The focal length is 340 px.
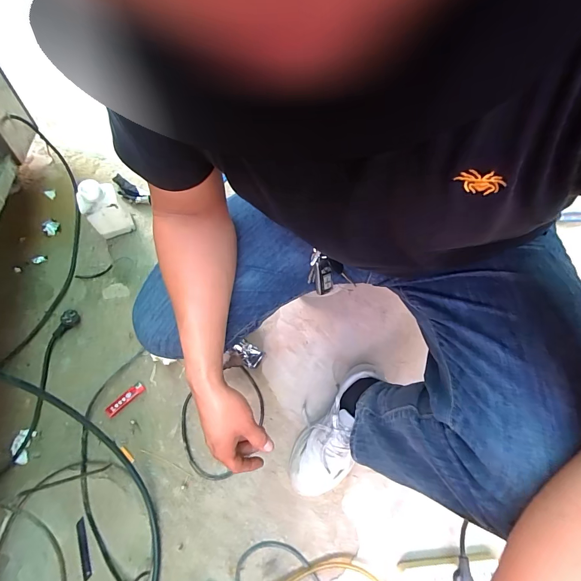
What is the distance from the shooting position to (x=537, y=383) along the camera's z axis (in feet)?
0.864

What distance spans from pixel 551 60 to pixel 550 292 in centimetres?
27.3

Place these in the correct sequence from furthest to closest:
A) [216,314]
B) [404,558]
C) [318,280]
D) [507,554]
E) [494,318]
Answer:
[404,558]
[318,280]
[216,314]
[494,318]
[507,554]

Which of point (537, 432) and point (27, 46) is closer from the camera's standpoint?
point (537, 432)

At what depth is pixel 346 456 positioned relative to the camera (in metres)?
0.630

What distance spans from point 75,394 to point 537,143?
2.651 ft

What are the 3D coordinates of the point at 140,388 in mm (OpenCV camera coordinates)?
(-314, 207, 706)

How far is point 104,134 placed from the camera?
1108mm

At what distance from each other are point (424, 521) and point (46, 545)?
2.237ft

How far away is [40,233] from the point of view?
2.659 feet

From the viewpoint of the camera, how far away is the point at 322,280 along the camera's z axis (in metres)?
0.506

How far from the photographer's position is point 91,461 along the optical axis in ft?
2.112

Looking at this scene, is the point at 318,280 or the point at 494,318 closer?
the point at 494,318

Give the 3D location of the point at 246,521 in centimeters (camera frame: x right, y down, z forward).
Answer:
(-8.2, 43.8, 63.7)

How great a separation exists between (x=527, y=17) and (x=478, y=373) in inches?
10.18

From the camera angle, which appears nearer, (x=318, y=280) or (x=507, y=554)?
(x=507, y=554)

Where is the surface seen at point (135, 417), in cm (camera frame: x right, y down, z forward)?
(-31.6, 25.8, 68.4)

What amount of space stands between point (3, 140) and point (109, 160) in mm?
227

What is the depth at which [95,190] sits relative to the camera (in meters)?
0.712

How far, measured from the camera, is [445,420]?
0.317m

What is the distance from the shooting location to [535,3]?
12.9 cm

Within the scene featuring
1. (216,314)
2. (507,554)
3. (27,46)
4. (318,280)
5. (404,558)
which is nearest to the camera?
(507,554)

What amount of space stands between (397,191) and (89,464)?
28.75 inches
